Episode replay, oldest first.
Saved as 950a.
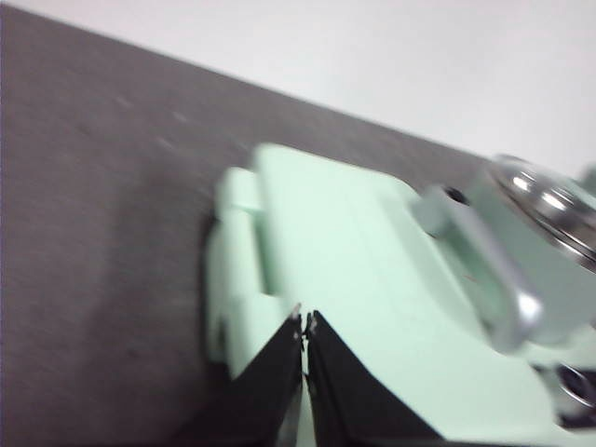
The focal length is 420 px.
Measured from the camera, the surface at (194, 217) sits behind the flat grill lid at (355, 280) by 0.12 metres.
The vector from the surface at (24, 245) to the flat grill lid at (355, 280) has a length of 0.22 metres.
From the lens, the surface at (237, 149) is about 0.51 metres away.
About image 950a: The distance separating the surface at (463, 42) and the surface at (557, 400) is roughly 0.63 metres.
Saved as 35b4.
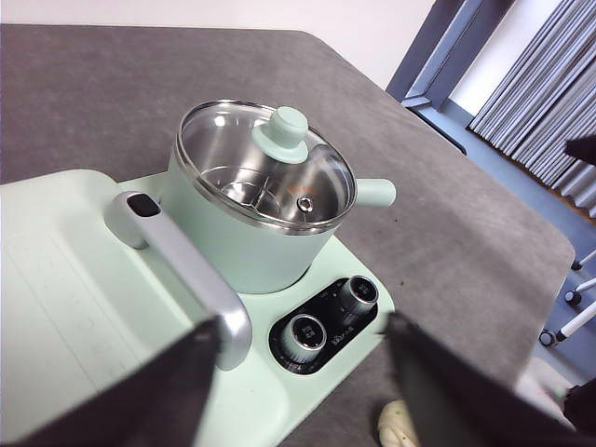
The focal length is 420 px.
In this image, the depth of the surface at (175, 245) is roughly 0.28 metres.
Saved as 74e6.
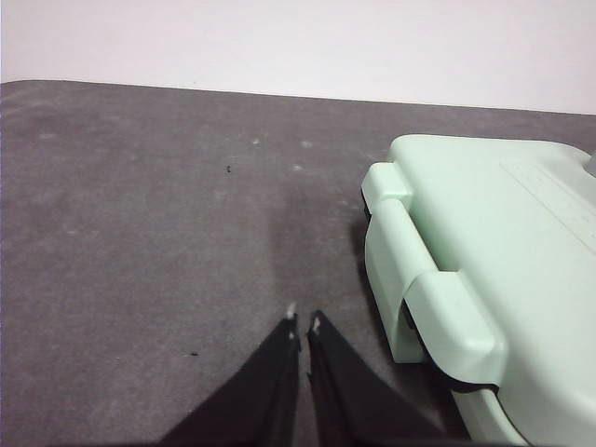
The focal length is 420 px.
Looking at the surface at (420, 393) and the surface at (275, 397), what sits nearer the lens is the surface at (275, 397).
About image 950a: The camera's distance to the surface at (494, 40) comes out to 0.74 metres.
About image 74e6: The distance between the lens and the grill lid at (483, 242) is 0.22 metres.
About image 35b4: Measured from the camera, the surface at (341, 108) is 0.84 metres away.
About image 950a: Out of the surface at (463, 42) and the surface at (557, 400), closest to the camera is the surface at (557, 400).
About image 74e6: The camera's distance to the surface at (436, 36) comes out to 0.66 metres.
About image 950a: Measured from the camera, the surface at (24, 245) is 0.29 metres away.
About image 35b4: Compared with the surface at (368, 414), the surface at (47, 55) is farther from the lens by 0.18 metres.
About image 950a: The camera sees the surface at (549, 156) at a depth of 0.96 metres.
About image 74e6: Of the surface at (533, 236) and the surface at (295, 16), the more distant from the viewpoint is the surface at (295, 16).
